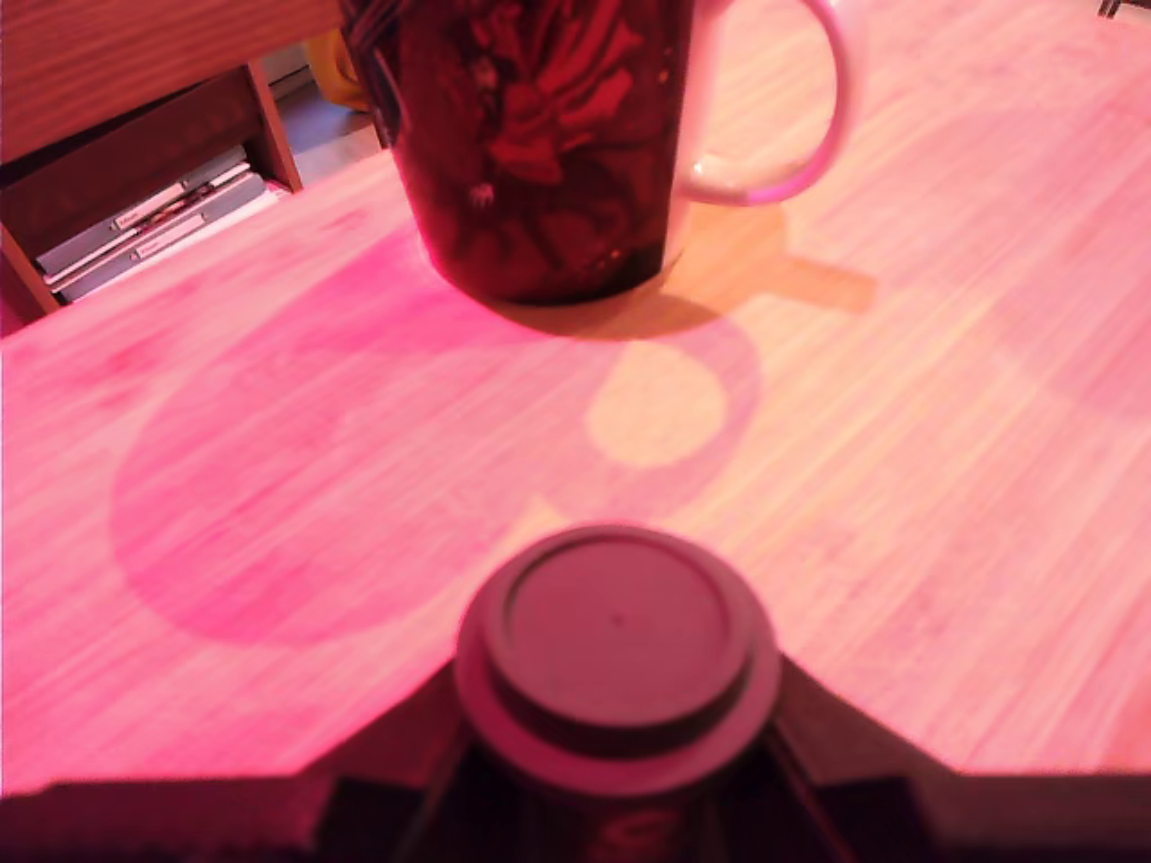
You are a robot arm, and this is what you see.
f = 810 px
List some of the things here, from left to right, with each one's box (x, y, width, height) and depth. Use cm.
1. wooden shelf: [0, 61, 302, 273], 101.1 cm
2. book: [36, 147, 210, 132], 108.9 cm
3. book: [50, 167, 216, 137], 116.1 cm
4. dark floral mug: [342, 0, 521, 304], 15.5 cm

